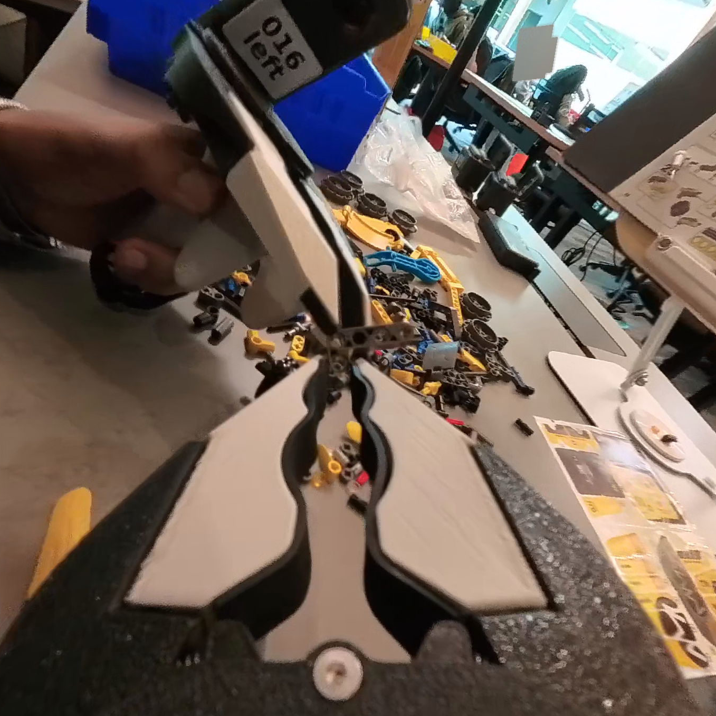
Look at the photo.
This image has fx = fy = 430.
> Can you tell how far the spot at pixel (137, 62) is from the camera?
0.449 meters
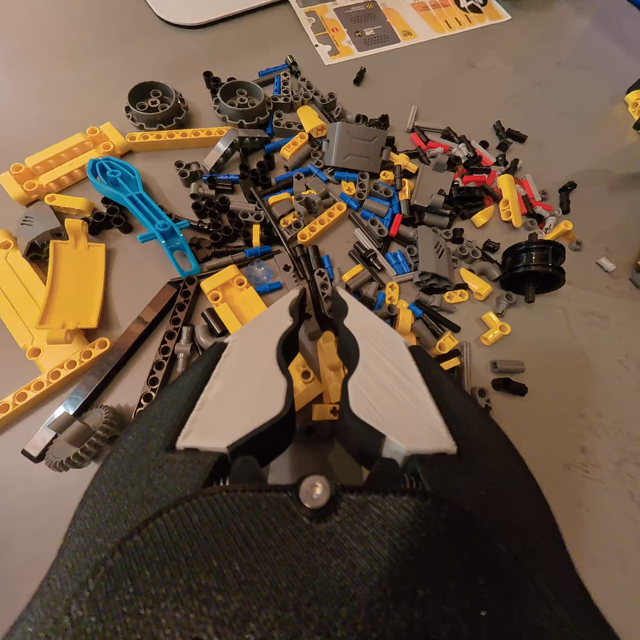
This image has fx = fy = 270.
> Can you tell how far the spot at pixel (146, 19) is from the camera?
0.216 meters
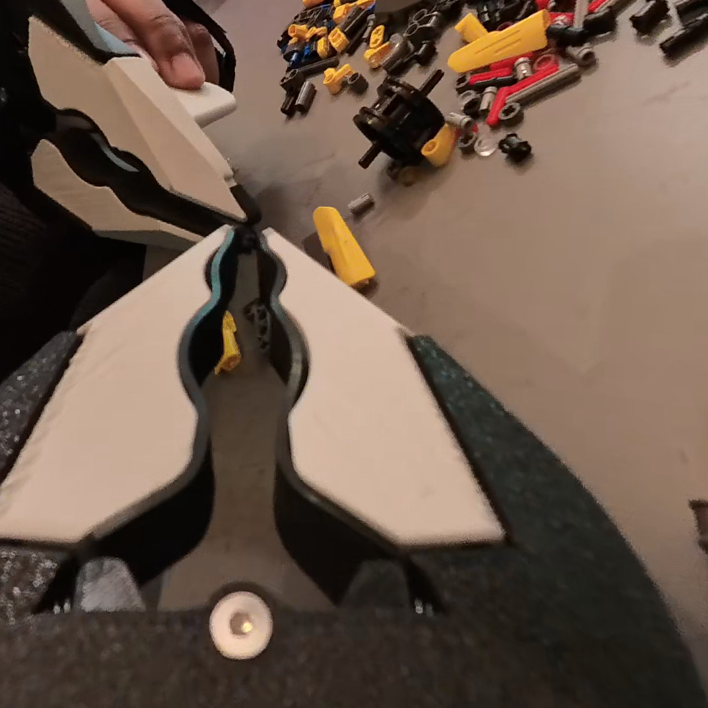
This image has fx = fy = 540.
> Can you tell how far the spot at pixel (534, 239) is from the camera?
0.174 meters
